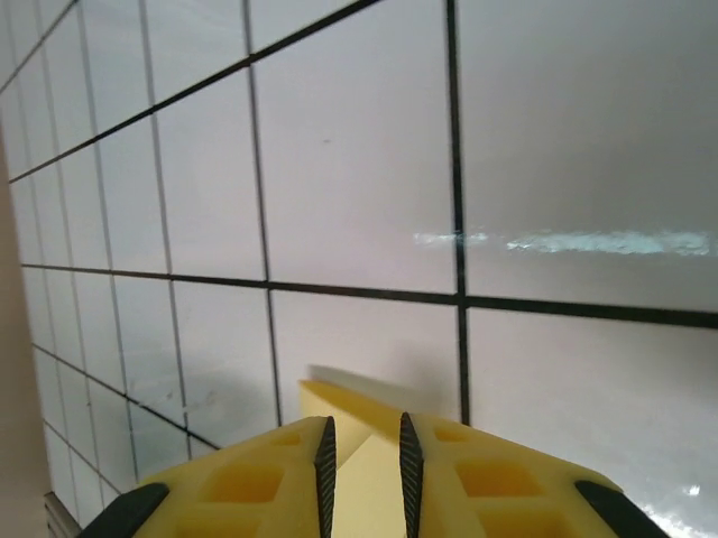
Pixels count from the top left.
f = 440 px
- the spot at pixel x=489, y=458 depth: 7.0 centimeters.
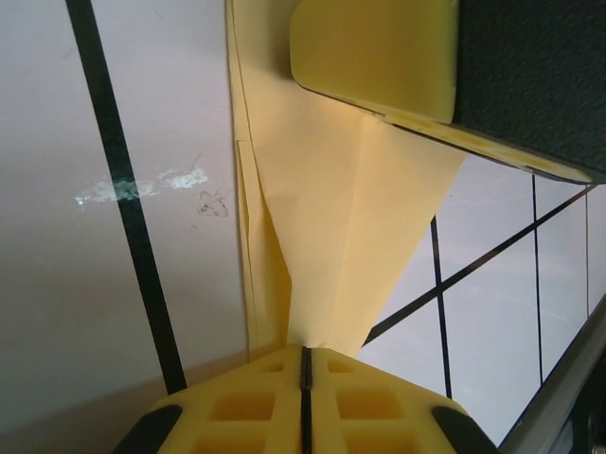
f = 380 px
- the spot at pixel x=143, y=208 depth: 7.1 centimeters.
